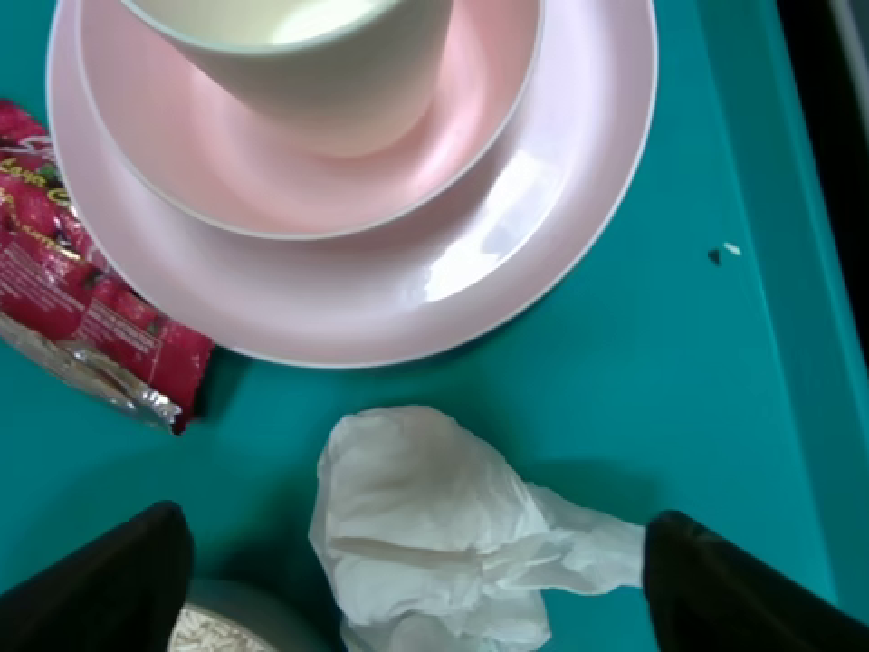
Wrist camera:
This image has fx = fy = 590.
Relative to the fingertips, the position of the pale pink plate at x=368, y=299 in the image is higher.
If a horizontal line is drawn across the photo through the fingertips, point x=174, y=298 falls above it.
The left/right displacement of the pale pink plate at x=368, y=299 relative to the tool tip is 0.6 inches left.
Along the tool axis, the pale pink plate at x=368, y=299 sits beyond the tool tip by 3.9 inches.
